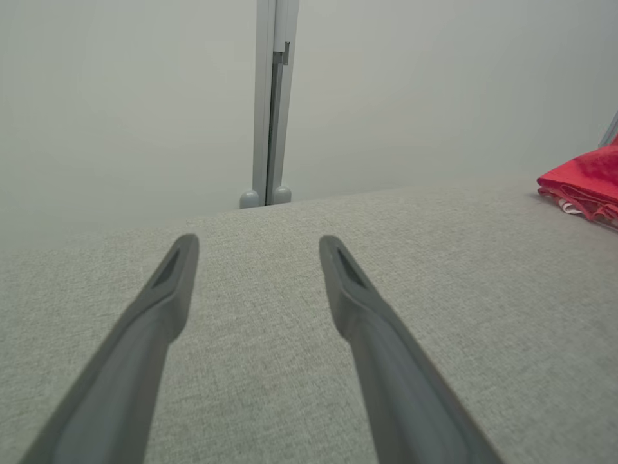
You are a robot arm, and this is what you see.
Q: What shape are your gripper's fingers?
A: They are long and tapered, narrowing to rounded tips.
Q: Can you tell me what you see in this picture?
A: I see my two open gripper fingers above a grey textured surface, with a folded red cloth off to the right and pale panels with grey vertical posts at the back.
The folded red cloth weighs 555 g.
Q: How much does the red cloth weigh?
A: 555 g
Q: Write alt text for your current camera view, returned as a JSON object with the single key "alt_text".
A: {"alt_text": "Two grey gripper fingers over a grey fabric-like surface, with folded red cloth at the right and pale panels behind."}
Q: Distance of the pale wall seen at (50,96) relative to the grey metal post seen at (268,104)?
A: 33.2 cm.
